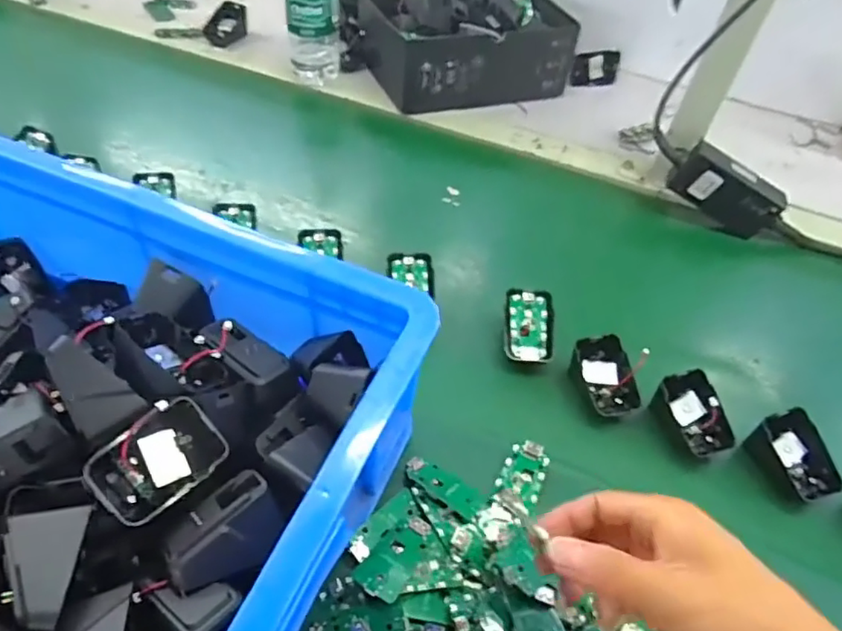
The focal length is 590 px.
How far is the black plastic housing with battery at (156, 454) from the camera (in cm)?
32.7
